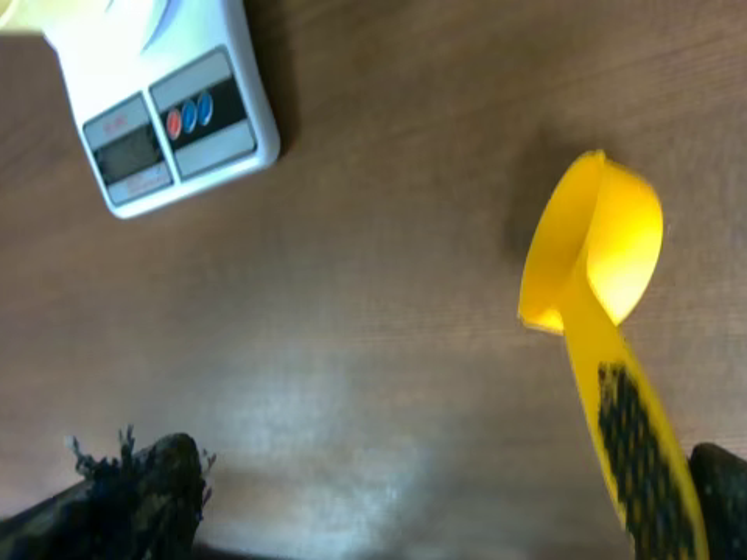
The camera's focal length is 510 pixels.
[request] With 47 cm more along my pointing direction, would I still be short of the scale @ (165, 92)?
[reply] Nope
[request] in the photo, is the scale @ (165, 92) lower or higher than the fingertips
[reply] Higher.
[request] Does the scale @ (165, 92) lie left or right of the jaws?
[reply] Left.
